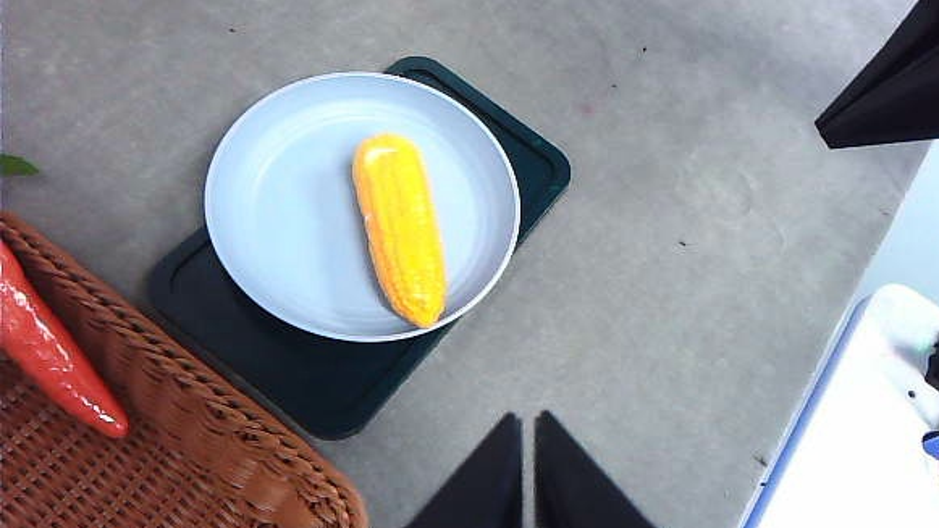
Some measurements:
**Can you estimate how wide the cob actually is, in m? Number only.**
0.047

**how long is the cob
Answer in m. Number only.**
0.138

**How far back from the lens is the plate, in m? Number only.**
0.498

